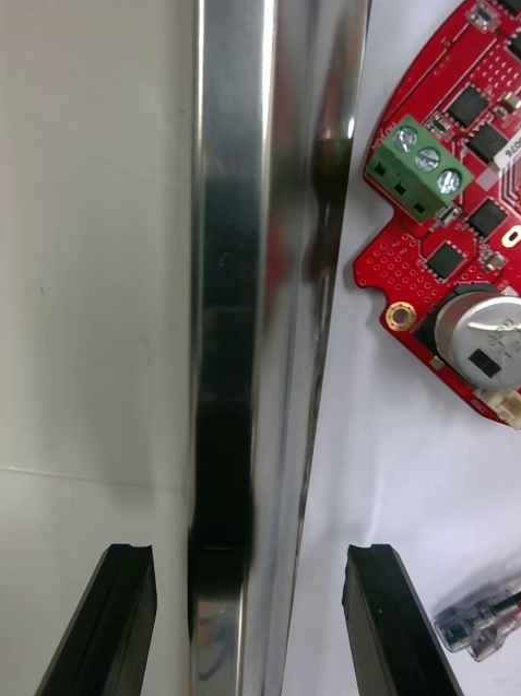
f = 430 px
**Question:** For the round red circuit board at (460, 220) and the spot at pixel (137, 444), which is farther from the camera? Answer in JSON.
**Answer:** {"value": "spot at pixel (137, 444)"}

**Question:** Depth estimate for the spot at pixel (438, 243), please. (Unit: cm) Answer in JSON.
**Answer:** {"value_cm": 8.4}

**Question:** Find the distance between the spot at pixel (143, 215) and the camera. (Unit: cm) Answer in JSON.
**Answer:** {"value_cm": 9.1}

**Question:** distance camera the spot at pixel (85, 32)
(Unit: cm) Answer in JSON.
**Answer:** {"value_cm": 8.2}

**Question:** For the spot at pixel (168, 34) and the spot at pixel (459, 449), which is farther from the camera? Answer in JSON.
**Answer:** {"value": "spot at pixel (459, 449)"}

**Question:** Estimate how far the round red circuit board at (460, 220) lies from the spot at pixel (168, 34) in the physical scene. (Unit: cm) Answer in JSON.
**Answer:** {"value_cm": 6.6}

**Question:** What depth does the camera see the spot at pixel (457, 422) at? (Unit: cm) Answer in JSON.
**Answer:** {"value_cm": 10.1}

